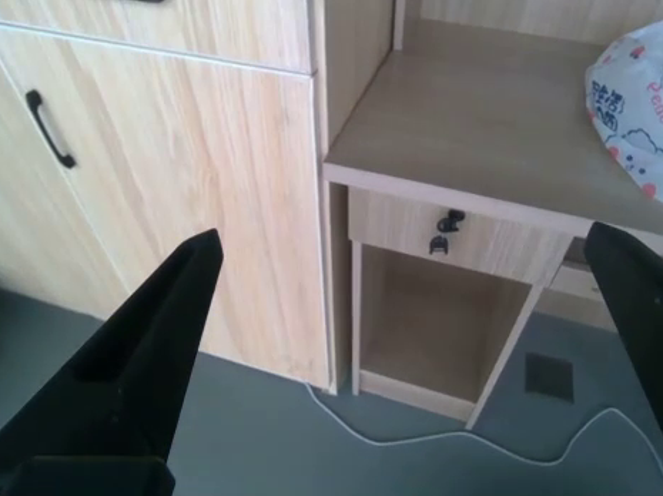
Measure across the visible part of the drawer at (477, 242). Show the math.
Physical size ≈ 26.5 cm
Edge pixels: (350, 213), (560, 261)
Apparent size = √((560 − 350)² + (261 − 213)²) = 215 px
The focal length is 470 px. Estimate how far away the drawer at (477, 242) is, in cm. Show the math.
Distance from the camera = focal length × physical size ÷ apparent size = 470 × 26.5 ÷ 215 = 57.9 cm
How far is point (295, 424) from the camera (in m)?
1.00
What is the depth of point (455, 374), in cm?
96.5
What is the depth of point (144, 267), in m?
0.84
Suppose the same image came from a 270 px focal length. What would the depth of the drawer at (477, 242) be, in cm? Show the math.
Distance from the camera = focal length × physical size ÷ apparent size = 270 × 26.5 ÷ 215 = 33.3 cm
